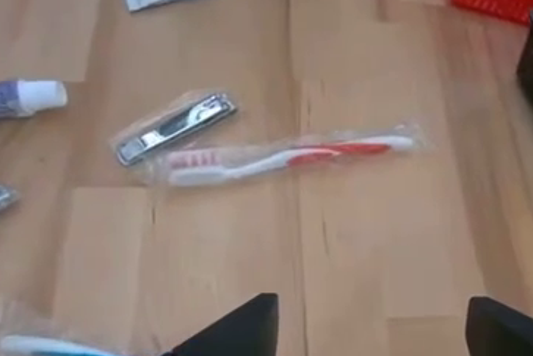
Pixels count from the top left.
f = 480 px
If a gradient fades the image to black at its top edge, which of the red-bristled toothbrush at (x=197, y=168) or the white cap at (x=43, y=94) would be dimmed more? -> the white cap
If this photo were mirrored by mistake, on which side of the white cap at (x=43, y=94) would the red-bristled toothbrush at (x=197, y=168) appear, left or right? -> left
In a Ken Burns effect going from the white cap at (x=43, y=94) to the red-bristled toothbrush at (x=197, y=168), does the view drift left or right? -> right
